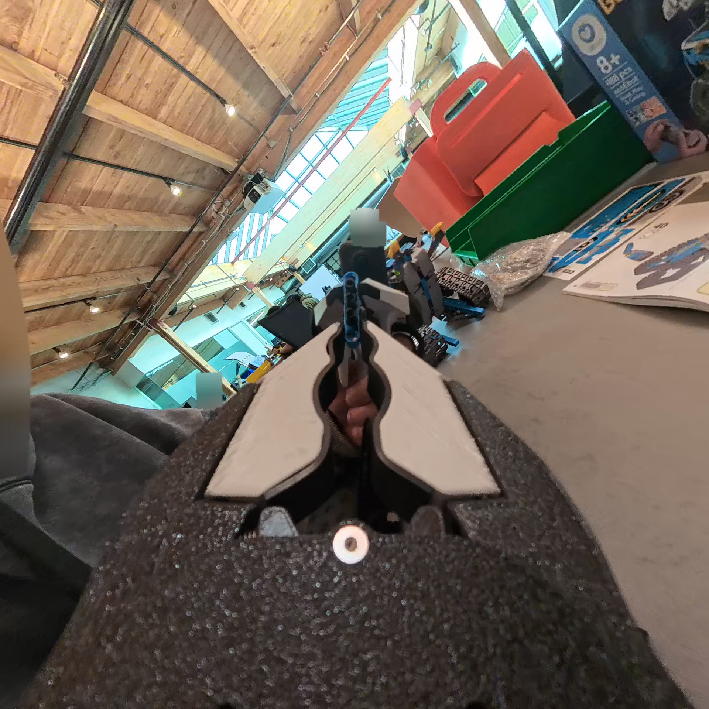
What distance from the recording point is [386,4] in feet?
12.594

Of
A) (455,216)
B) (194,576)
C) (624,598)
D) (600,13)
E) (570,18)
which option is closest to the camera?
(194,576)

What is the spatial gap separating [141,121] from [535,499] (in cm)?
412.8

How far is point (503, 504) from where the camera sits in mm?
62

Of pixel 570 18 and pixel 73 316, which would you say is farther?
pixel 73 316

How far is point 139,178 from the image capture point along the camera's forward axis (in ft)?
11.593

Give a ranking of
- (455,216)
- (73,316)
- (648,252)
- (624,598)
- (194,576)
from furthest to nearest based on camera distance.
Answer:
(73,316)
(455,216)
(648,252)
(624,598)
(194,576)

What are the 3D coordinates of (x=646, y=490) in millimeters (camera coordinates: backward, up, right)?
(-150, -68, 147)

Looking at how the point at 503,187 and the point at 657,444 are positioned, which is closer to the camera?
the point at 657,444

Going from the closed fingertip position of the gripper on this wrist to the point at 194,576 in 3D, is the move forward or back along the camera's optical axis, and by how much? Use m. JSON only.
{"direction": "back", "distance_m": 0.105}

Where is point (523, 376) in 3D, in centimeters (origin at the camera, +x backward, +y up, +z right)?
(-28.0, -2.1, 15.9)

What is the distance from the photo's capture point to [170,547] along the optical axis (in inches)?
2.15

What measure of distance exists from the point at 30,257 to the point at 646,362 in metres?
4.776

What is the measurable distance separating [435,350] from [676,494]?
28.9 cm

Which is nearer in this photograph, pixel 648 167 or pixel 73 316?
pixel 648 167

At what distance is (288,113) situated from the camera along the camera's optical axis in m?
4.347

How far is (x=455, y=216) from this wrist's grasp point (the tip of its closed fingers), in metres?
0.703

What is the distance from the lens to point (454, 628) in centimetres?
4.2

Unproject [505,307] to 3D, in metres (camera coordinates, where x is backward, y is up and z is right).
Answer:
(-0.415, 0.066, 0.210)

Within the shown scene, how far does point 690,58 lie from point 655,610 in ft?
1.564

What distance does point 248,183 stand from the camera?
4.377 metres

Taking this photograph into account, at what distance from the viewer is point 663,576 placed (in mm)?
124

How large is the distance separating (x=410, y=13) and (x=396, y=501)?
19.875 ft

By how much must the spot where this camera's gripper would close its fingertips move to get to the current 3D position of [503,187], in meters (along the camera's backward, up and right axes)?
(-0.477, 0.339, 0.316)

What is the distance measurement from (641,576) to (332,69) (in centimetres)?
555.3

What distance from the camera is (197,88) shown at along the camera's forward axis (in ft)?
10.352

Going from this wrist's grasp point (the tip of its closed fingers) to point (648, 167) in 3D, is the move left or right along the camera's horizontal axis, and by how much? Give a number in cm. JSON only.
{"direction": "right", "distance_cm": 42.4}
